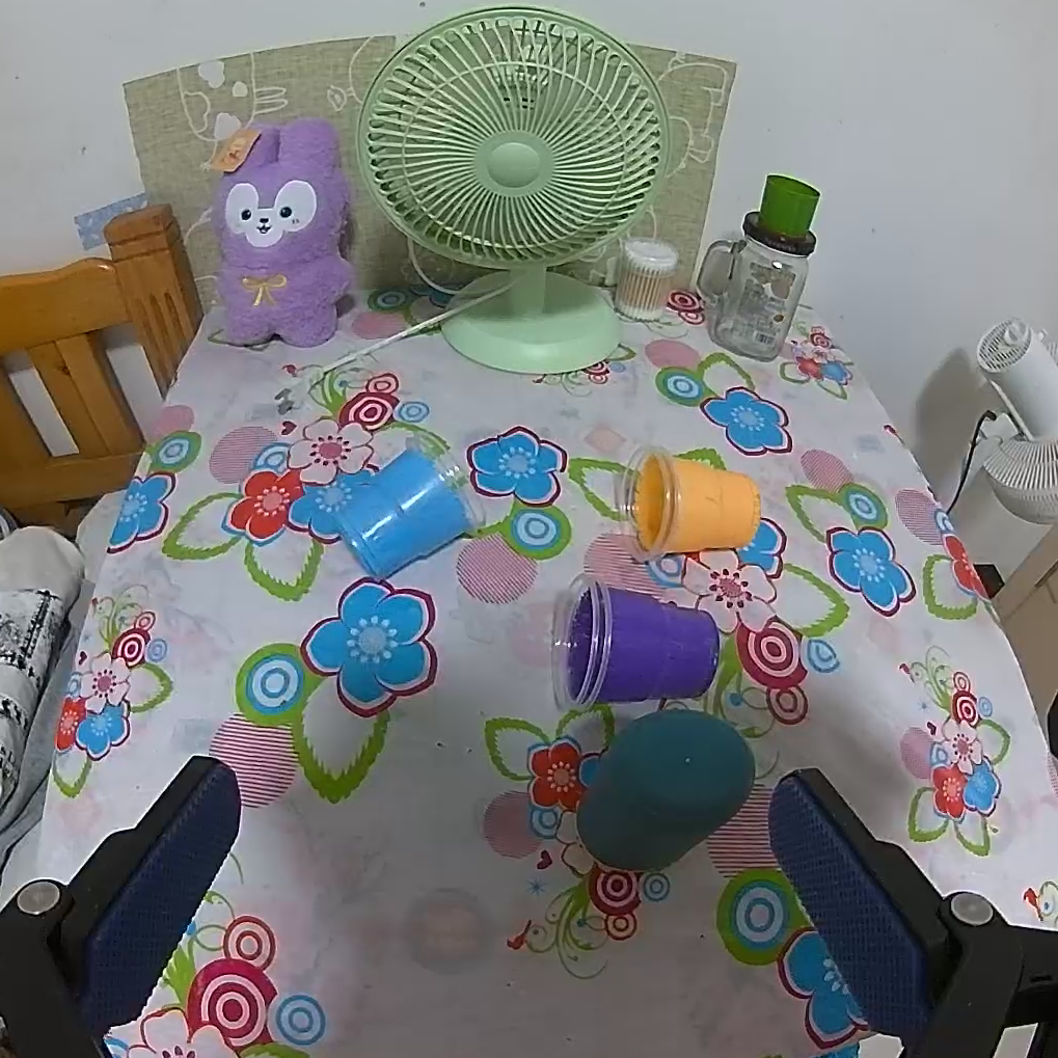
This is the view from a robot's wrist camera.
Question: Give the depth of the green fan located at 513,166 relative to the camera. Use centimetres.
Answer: 35.8 cm

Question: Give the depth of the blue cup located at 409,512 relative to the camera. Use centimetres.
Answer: 38.5 cm

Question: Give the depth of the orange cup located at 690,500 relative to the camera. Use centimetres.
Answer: 39.0 cm

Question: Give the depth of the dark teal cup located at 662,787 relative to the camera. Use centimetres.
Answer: 23.7 cm

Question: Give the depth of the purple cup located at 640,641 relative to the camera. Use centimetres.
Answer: 32.6 cm

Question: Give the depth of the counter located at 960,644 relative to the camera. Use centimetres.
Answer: 39.9 cm

